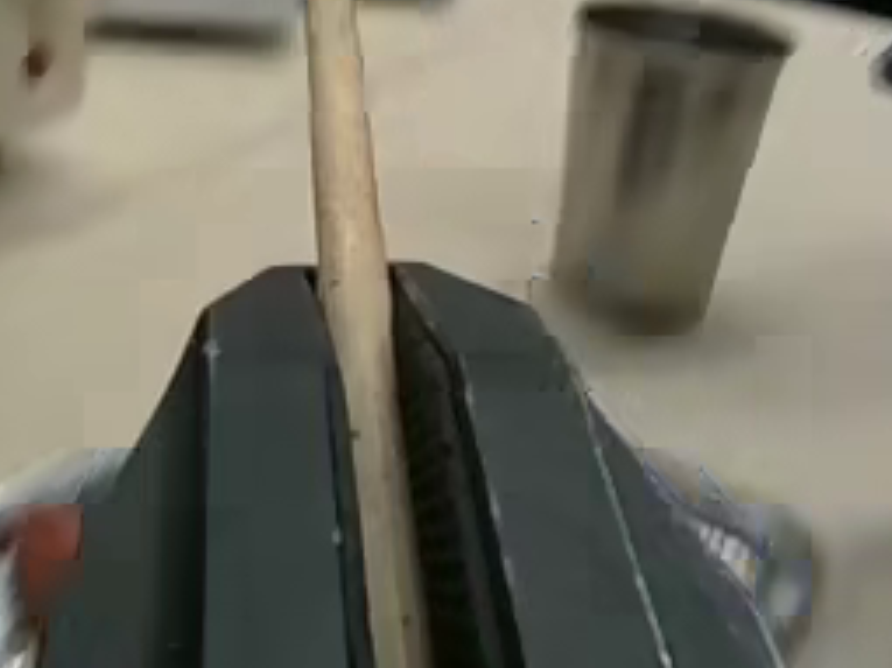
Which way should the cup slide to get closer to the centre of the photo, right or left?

Left

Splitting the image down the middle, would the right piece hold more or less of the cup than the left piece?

More

